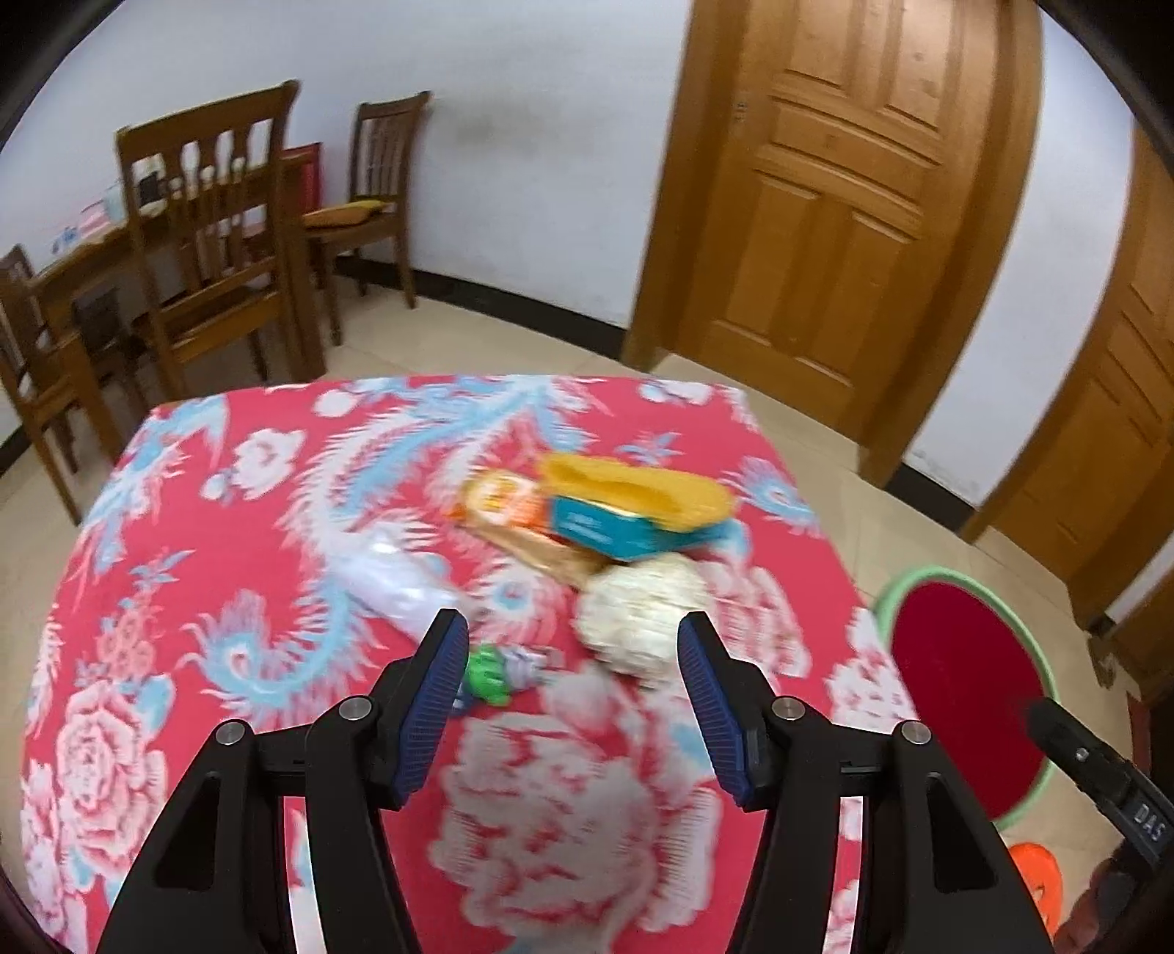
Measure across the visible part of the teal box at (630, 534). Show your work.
Real size ~ 7.5 cm
Edges: (550, 522), (697, 545)
Size in pixels = sqrt((697 - 550)**2 + (545 - 522)**2) = 149 px
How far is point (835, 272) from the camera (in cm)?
112.6
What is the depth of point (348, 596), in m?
0.213
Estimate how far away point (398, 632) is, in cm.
20.5
